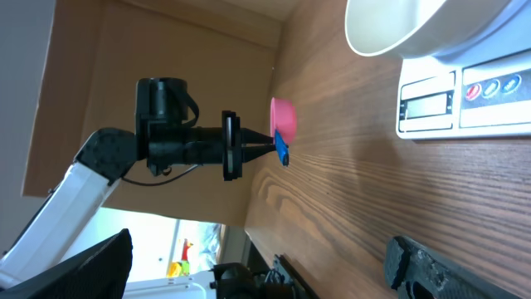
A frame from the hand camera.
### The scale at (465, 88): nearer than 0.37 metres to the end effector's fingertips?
yes

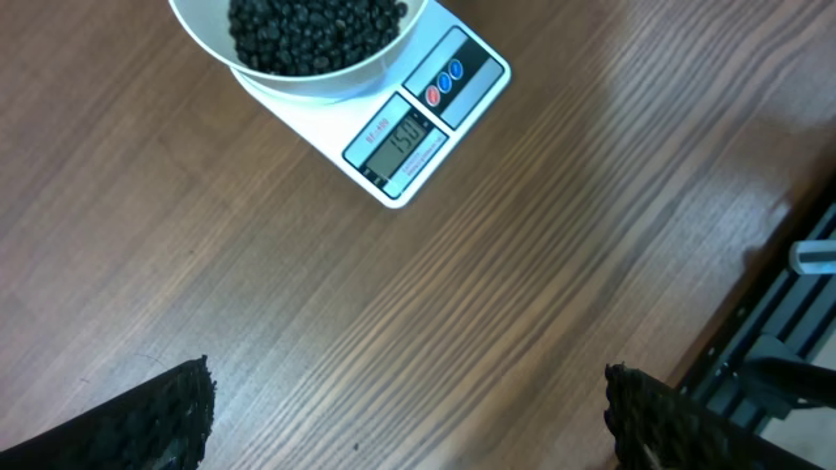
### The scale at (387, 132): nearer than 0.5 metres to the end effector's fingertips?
yes

